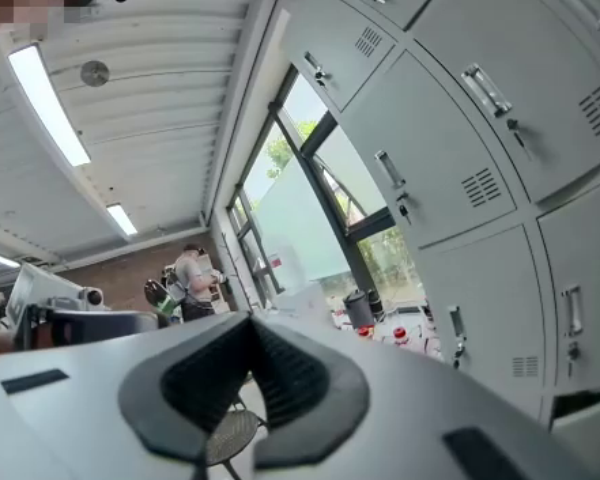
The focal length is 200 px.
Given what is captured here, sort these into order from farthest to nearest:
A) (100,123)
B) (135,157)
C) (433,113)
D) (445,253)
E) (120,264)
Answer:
(120,264), (135,157), (100,123), (445,253), (433,113)

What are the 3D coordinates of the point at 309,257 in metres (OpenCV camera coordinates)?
(0.111, 0.204, 2.400)

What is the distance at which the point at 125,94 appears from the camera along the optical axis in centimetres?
113.1

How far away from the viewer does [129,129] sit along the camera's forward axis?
1.50 m

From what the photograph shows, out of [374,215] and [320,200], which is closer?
[374,215]

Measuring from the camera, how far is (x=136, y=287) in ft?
11.78

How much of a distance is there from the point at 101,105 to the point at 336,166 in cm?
221.9

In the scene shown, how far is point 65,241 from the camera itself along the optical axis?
236.9 centimetres

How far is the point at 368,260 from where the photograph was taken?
177.4 cm

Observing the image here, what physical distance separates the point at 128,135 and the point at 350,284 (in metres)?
2.79

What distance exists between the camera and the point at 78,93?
0.80 meters

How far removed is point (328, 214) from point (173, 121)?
1939mm

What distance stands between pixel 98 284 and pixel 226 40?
5.04 metres

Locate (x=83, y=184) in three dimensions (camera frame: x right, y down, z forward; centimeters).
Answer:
(-255.1, -60.9, 156.2)

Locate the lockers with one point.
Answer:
[483,140]

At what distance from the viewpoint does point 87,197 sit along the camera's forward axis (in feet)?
5.74

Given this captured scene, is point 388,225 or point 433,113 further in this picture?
point 388,225

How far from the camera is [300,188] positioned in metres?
2.15
